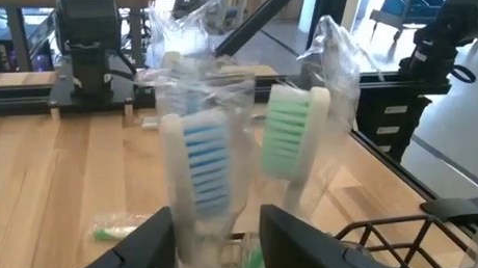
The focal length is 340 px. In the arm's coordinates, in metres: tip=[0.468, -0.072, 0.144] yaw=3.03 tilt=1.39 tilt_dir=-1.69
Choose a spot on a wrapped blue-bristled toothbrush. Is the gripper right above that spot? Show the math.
Wrapped blue-bristled toothbrush: at (204, 172)
Where the gripper would land: (221, 213)
Gap right in the picture ≈ -0.006 m
Gap up in the picture ≈ 0.000 m
Picture right, in the arm's axes = (cos(yaw), sin(yaw)) = (cos(3.03), sin(3.03)) = (-0.994, 0.111)
Picture up, in the arm's axes = (-sin(yaw), cos(yaw)) = (-0.111, -0.994)
Move = gap right × picture right + gap up × picture up = -0.006 × (-0.994, 0.111) + 0.000 × (-0.111, -0.994) = (0.006, -0.001) m
New position = tip + move = (0.468, -0.072) + (0.006, -0.001) = (0.474, -0.073) m
Distance to move = √(0.006² + (-0.001)²) = 0.006 m
Lined up (within 0.02 m)? 0.006 < 0.02, so yes
